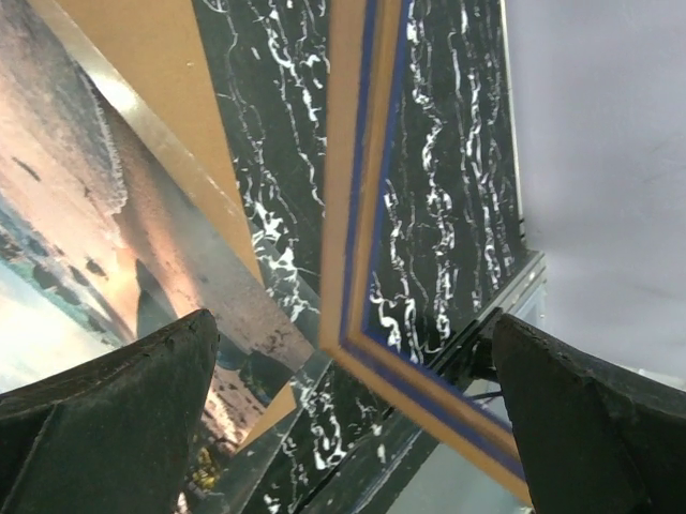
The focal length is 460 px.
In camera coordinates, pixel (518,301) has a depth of 0.819 m.
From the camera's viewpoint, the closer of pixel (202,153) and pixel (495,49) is pixel (202,153).
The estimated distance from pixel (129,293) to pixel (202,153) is 0.113 m.
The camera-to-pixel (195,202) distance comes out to 0.345 m.
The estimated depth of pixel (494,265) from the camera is 0.736 m.
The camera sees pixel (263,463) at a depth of 0.423 m.
